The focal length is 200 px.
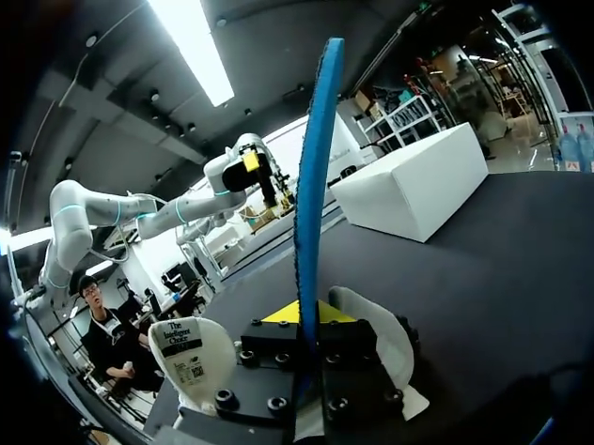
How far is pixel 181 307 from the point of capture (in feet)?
5.008

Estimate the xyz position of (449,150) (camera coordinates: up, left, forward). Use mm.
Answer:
(143, -289, 277)

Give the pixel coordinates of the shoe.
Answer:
(395,345)

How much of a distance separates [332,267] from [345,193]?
209 mm

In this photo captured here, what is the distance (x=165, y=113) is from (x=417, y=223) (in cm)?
376.5

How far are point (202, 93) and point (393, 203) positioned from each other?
3692mm

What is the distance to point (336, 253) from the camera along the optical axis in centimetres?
50.0

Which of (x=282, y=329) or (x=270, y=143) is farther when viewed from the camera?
(x=270, y=143)

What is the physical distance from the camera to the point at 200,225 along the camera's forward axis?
1.681m

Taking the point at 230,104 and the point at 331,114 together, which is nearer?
the point at 331,114

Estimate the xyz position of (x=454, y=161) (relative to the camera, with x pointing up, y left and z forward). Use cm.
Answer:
(12.3, -30.3, 28.2)

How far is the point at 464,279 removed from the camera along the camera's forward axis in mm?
166

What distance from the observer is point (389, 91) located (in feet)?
8.553

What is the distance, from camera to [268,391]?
4.8 cm

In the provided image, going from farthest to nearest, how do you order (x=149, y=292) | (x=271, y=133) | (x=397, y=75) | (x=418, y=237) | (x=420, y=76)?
(x=271, y=133) > (x=149, y=292) > (x=397, y=75) > (x=420, y=76) > (x=418, y=237)

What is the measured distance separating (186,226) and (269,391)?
1.932 m

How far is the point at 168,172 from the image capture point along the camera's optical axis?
4381 millimetres

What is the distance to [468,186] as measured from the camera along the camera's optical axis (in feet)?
0.967
